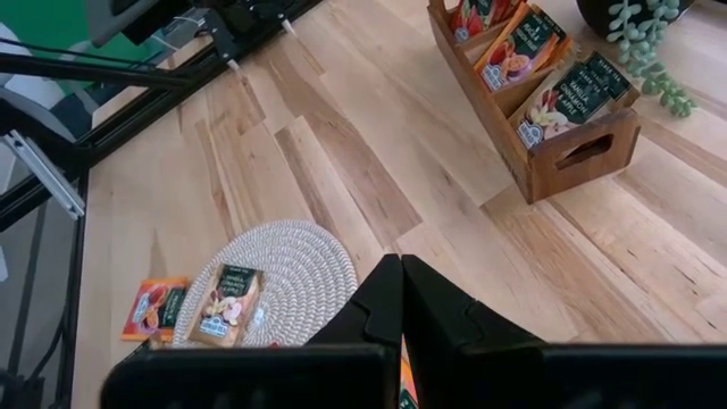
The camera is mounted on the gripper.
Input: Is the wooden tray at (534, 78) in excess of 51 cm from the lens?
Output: nope
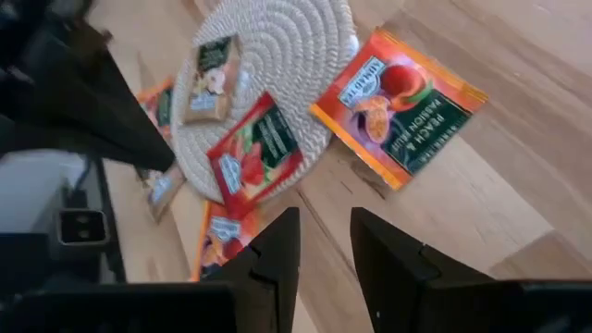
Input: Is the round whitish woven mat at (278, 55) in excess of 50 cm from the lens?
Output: nope
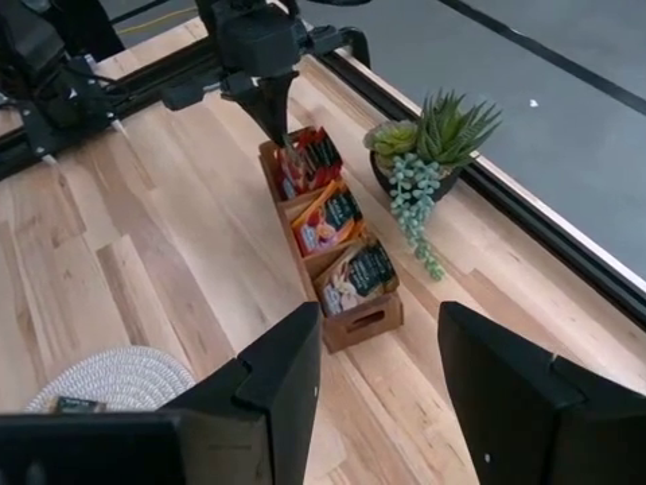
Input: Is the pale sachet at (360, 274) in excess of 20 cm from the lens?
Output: yep
